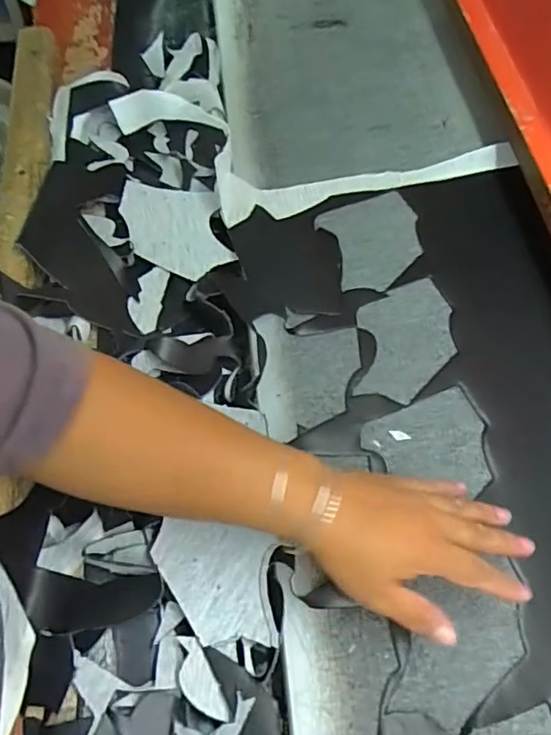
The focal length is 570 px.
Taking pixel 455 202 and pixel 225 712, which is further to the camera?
pixel 455 202

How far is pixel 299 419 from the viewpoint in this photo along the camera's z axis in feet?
1.62

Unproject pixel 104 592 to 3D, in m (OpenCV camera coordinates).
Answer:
(-0.125, 0.166, 0.420)

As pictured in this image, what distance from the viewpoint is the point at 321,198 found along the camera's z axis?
0.61 meters

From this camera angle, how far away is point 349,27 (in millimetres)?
732

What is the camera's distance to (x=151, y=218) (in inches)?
23.07

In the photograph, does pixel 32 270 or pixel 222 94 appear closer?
pixel 32 270

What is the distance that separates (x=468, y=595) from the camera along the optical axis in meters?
0.43

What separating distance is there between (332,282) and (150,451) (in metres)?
0.28

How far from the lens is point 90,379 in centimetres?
33.6

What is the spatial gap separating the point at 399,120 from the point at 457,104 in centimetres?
7.6

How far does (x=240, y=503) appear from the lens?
36.4 centimetres

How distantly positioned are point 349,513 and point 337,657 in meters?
0.12

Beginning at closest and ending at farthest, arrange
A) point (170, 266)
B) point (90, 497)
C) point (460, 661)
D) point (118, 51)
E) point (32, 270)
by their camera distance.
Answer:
point (90, 497) → point (460, 661) → point (32, 270) → point (170, 266) → point (118, 51)

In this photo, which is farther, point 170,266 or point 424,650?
point 170,266

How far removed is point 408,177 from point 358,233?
0.334 feet

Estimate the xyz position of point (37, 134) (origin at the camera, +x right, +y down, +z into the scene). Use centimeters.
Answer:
(-24.3, -23.9, 58.4)

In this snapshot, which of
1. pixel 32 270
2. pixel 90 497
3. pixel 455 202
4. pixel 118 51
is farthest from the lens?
pixel 118 51

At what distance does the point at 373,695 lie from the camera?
39.6 cm

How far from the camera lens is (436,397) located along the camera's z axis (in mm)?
508

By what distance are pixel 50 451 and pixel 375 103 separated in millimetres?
574

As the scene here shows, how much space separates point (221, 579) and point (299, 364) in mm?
194

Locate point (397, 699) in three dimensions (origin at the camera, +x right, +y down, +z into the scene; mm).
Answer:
(85, 230, 396)
